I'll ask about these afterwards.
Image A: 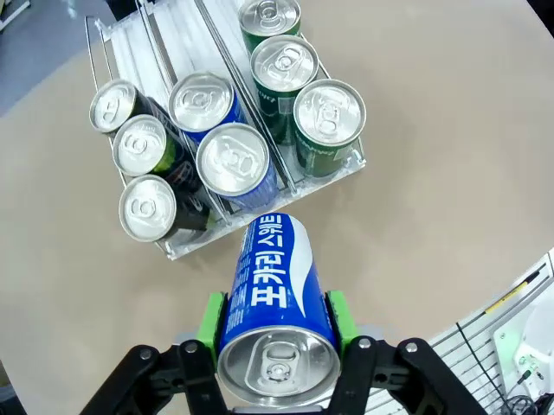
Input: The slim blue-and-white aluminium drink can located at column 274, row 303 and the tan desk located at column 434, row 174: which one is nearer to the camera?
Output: slim blue-and-white aluminium drink can
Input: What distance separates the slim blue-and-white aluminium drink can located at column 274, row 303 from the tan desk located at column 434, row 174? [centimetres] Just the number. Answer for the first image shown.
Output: 30.6
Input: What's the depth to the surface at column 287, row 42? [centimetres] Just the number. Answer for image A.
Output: 22.2
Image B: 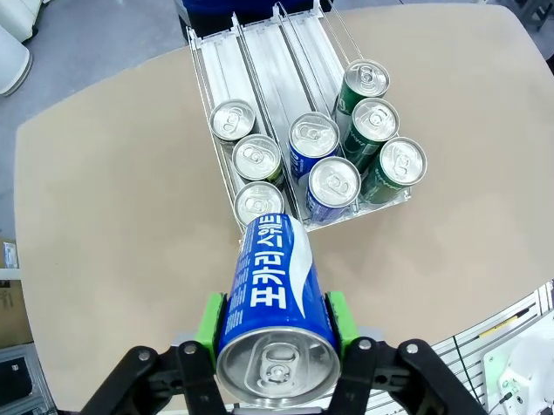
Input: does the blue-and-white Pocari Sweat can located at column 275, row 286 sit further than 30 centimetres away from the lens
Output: No.
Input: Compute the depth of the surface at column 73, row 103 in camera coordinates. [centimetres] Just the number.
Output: 50.0
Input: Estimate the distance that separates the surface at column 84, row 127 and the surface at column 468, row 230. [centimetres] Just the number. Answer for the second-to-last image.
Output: 53.3
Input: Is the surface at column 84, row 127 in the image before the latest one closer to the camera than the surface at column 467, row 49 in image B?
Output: Yes.
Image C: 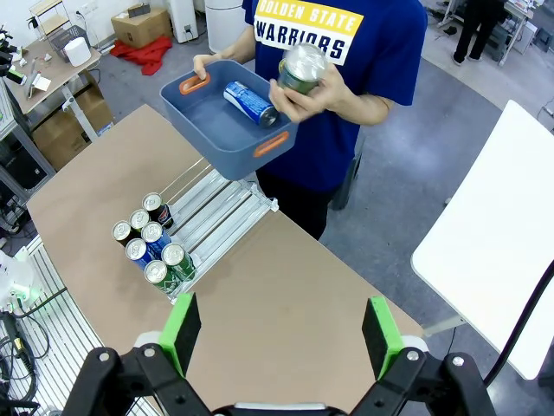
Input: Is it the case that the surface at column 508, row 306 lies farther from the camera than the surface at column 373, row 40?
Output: Yes.
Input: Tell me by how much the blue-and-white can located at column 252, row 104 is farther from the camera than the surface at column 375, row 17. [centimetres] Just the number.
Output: 12.2
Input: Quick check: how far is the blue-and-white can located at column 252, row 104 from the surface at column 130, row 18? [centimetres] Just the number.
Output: 288.6
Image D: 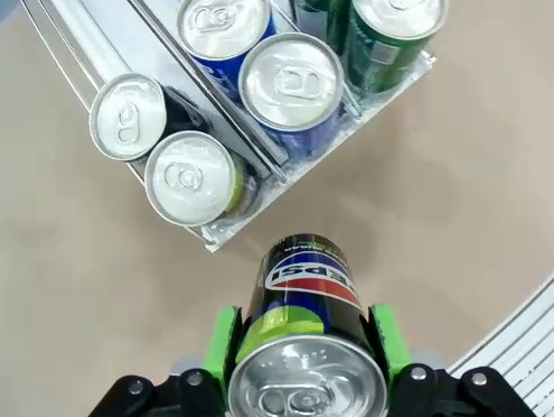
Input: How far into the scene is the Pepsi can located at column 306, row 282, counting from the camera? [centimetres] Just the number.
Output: 14.2
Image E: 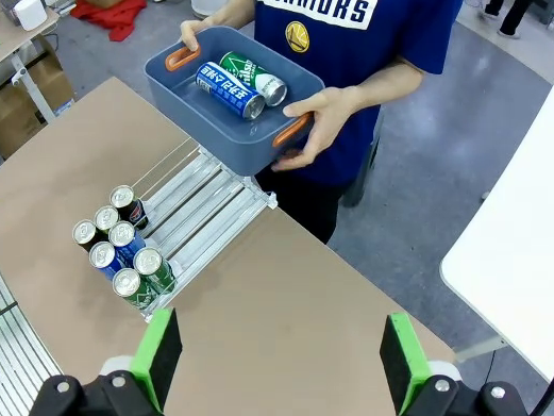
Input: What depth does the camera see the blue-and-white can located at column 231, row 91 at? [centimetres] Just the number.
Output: 62.8
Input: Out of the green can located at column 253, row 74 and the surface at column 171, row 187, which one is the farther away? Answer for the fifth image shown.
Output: surface at column 171, row 187
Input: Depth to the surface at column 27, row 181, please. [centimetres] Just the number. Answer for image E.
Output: 88.6
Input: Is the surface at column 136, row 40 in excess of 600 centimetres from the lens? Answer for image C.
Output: No.
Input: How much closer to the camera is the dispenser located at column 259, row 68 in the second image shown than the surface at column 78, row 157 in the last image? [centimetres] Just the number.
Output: 44.0
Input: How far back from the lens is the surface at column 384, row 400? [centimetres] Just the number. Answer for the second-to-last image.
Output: 10.8
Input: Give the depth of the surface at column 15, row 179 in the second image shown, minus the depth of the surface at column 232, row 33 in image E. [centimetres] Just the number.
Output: -19.1
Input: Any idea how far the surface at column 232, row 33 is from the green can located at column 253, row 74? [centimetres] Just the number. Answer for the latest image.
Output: 10.5
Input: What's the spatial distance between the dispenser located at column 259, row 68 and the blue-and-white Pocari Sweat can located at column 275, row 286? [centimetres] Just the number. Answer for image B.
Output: 44.0
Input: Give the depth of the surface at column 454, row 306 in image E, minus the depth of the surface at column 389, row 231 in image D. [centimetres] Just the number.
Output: 130.0
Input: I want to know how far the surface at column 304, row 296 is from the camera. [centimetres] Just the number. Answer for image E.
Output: 75.6
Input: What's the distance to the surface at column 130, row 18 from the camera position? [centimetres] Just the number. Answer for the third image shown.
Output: 243.6
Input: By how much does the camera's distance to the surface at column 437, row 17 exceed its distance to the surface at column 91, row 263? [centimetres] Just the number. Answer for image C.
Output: 245.3
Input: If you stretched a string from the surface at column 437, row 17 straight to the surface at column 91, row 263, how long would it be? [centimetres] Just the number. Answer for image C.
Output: 467.0
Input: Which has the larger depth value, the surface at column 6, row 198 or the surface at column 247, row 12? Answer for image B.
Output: surface at column 6, row 198
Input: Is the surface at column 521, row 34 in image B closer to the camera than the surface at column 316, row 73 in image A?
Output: No.
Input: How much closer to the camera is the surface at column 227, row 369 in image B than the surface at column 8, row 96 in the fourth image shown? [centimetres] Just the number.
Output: 25.9
